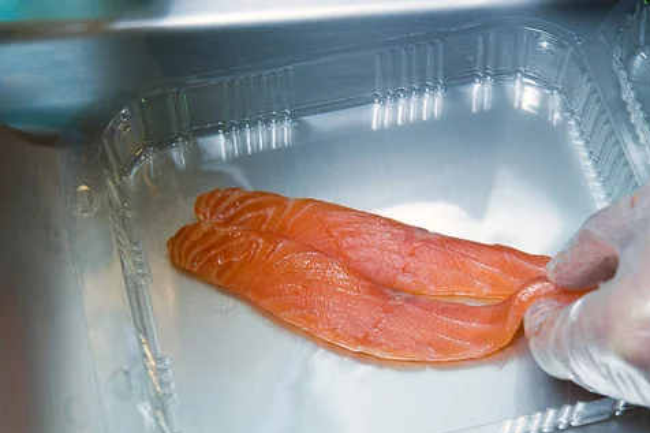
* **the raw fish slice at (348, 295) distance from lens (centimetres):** 47
